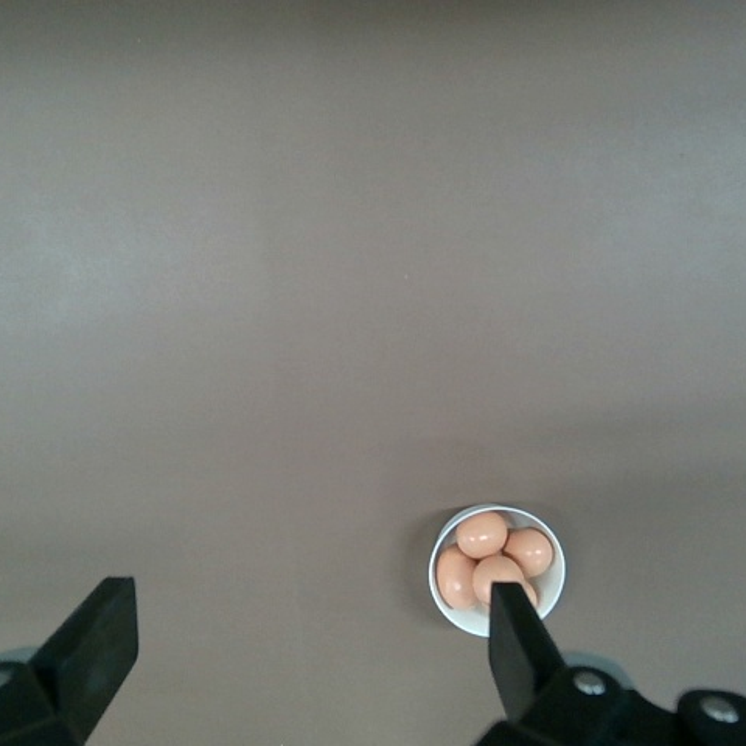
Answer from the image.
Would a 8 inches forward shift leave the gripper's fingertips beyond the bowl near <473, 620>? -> no
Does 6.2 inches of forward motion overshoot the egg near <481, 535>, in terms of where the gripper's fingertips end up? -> no
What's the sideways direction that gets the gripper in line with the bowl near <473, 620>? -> right
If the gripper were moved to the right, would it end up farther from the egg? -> no
